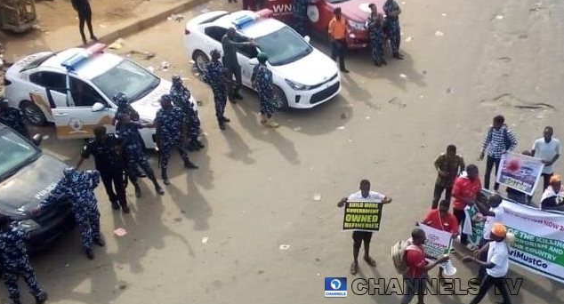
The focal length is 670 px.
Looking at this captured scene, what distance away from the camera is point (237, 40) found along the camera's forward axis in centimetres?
1325

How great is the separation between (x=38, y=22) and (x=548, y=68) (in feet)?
39.6

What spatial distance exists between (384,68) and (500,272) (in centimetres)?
764

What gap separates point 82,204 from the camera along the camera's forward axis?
9.16 metres

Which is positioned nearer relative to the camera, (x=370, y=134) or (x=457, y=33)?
(x=370, y=134)

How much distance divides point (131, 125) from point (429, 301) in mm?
5109

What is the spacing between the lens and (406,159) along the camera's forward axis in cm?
1158

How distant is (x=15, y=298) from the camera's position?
28.2ft

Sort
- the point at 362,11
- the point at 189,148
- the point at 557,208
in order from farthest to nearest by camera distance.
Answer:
the point at 362,11 > the point at 189,148 > the point at 557,208

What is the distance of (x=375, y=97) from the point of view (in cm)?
1357

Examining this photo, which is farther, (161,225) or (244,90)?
(244,90)

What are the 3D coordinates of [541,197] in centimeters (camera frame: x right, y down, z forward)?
(398, 70, 1020)

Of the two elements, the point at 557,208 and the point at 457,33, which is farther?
the point at 457,33

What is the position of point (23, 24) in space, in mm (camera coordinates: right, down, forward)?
(-6155, -3041, 15856)

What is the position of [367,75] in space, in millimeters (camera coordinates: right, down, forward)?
(1861, -1668, 14422)

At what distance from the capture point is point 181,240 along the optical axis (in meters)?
9.91

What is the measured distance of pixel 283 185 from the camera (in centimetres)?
1105

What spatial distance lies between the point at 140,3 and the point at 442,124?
9.23 metres

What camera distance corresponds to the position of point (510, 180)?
9.71 m

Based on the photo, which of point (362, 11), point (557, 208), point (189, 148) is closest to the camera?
point (557, 208)

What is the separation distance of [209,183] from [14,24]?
781 cm

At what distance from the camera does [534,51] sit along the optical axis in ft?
49.4

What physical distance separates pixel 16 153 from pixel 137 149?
5.98 ft
